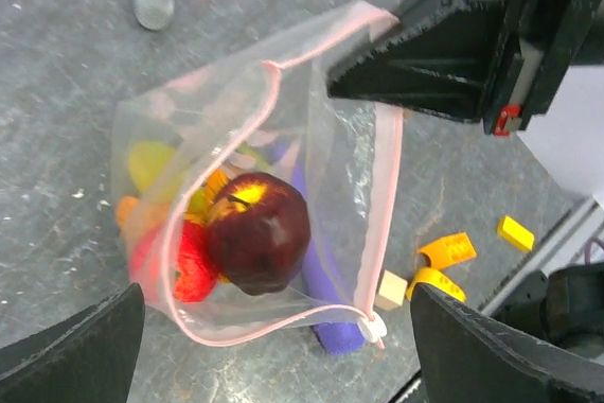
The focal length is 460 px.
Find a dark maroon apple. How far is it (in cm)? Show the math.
Position in the image: (255, 215)
Opposite edges: (222, 275), (294, 188)
Size in pixels = √((294 − 222)² + (275 − 188)²) = 113 px
True size ≈ 7.5 cm
Distance from the camera = focal length × true size / size in pixels = 460 × 7.5 / 113 = 30.5 cm
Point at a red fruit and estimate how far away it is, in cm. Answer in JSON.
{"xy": [196, 273], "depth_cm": 31.2}
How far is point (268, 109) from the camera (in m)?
0.197
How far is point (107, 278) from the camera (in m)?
0.424
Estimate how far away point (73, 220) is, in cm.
43.2
